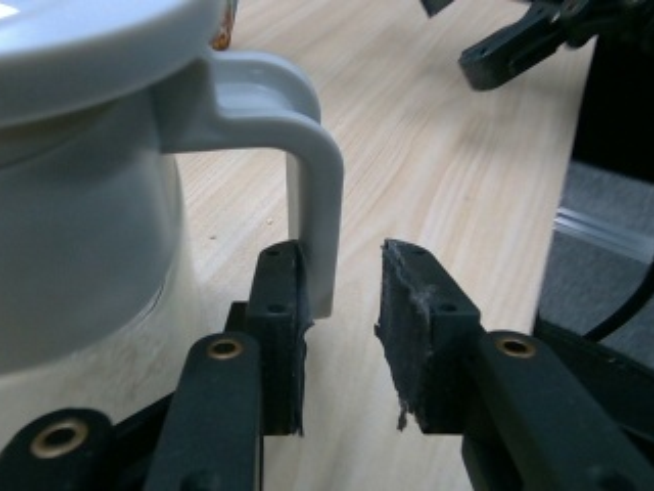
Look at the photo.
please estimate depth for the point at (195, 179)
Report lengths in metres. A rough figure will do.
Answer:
0.19 metres
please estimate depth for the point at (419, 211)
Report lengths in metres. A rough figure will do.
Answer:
0.20 metres
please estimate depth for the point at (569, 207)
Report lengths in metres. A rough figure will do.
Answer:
1.16 metres
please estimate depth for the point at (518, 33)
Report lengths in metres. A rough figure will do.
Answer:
0.20 metres
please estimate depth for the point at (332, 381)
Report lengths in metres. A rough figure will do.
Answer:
0.14 metres
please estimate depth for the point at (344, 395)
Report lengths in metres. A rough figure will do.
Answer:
0.14 metres
